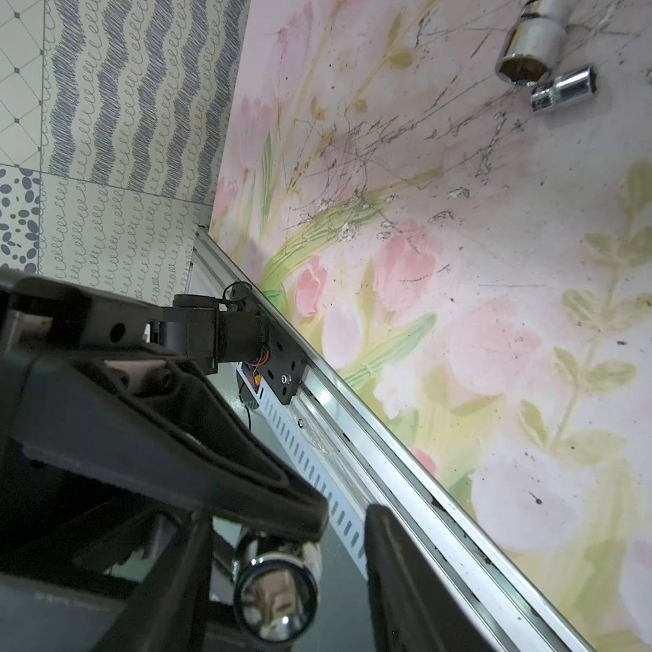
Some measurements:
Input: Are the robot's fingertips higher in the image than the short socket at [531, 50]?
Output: no
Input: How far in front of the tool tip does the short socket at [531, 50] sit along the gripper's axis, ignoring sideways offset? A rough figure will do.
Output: 7 inches
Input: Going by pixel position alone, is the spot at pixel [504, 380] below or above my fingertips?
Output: above
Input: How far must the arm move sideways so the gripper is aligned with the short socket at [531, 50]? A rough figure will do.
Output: 5 inches to the right
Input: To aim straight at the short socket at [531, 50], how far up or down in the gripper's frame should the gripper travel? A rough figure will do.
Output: 5 inches up
